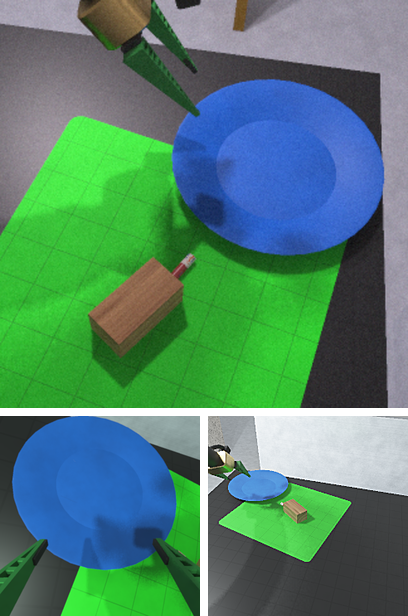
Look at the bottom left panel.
In this image, the surface at (193, 487) is behind the plate at pixel (94, 492) by roughly 6.8 centimeters.
In this image, the surface at (188, 537) is behind the surface at (2, 547) by roughly 8.0 centimeters.
In this image, the surface at (27, 433) is behind the surface at (136, 602) by roughly 3.1 centimeters.
The distance from the surface at (188, 537) to the plate at pixel (94, 492) is 18.8 centimeters.
The range from the camera to the surface at (91, 533) is 20.7 centimeters.
The surface at (116, 500) is at a depth of 23.8 centimeters.
